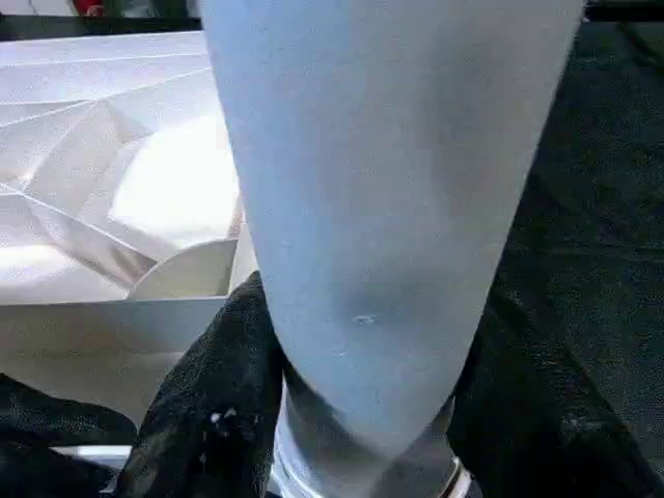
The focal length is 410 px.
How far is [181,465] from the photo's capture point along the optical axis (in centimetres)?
5.6

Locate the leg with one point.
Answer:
(385, 208)

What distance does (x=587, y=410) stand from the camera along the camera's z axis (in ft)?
0.200

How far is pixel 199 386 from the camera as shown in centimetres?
6.5
